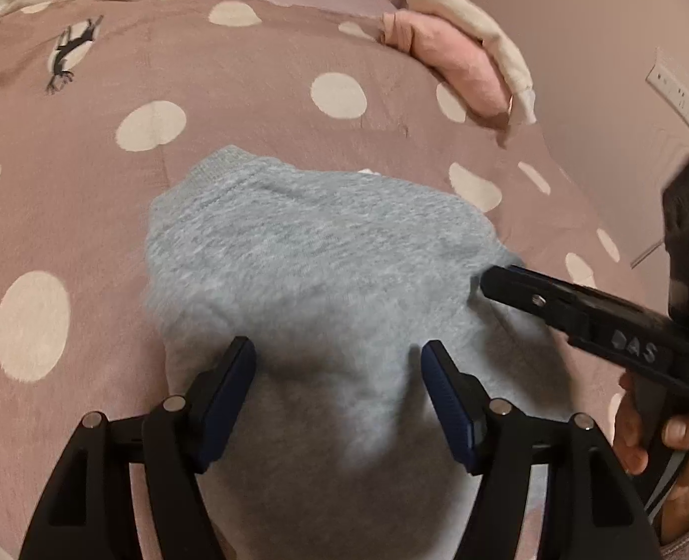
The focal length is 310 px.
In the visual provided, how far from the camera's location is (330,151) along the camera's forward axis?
0.254 metres

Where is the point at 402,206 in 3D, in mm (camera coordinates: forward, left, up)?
(146, -29, 36)

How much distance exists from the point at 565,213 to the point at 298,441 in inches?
18.80

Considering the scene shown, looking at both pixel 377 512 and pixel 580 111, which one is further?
pixel 580 111

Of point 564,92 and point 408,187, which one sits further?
point 564,92

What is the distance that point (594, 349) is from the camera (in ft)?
0.281

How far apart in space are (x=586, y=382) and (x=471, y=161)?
27.8 cm

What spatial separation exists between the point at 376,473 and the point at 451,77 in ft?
1.537

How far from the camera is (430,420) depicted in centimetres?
11.0

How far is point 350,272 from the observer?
0.385 feet

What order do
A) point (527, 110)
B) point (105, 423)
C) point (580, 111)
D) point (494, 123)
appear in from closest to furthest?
point (105, 423)
point (527, 110)
point (494, 123)
point (580, 111)

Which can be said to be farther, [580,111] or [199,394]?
[580,111]

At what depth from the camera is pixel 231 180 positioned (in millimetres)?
128

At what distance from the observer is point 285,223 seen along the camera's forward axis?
0.123 meters

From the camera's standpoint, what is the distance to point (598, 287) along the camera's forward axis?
300 mm

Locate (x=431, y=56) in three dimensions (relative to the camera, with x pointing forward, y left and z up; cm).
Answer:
(32.9, -12.3, 30.9)

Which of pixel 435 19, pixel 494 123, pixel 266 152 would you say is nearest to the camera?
pixel 266 152

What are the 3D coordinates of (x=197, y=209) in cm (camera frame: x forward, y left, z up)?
(12.2, 6.5, 3.1)

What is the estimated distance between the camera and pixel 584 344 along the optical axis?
0.090 meters

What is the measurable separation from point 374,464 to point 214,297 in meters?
0.088

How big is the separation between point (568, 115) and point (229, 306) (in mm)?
1107

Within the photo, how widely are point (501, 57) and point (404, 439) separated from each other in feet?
1.529

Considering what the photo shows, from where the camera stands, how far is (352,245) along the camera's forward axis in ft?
0.403
